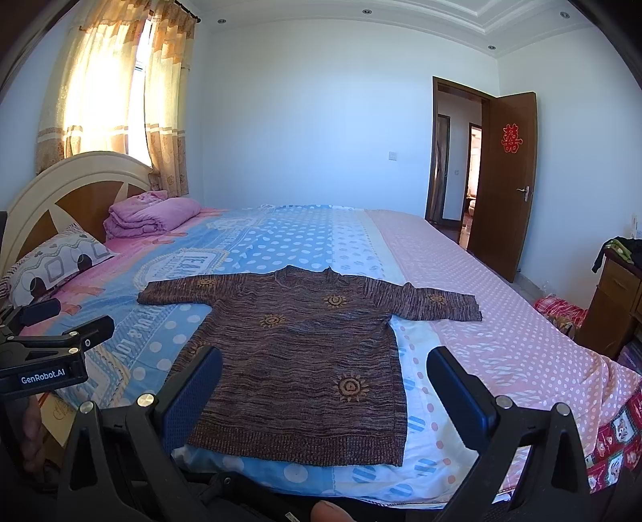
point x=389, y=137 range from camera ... 85.4 inches.
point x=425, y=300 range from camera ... 22.7 inches.
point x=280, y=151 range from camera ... 88.4 inches.
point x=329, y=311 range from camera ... 20.7 inches.
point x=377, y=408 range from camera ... 12.6 inches.
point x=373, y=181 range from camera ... 93.6 inches.
